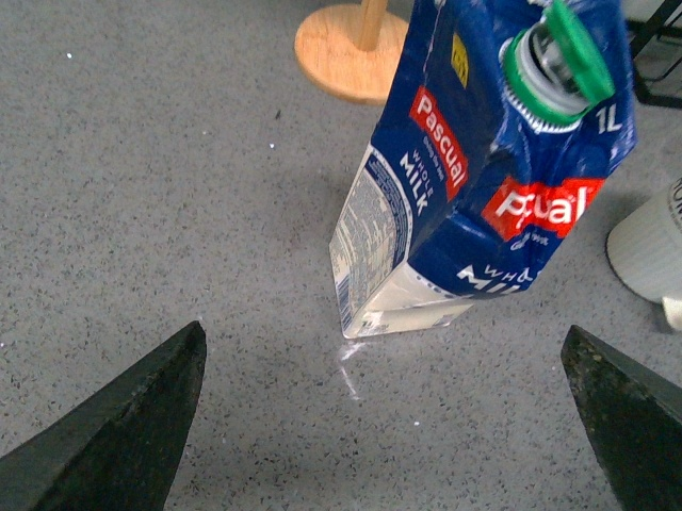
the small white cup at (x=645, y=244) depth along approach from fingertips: 18.6 centimeters.
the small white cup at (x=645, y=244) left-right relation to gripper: Right.
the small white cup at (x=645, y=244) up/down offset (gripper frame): Down: 7.2 centimeters.
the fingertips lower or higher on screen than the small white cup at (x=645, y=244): Lower.
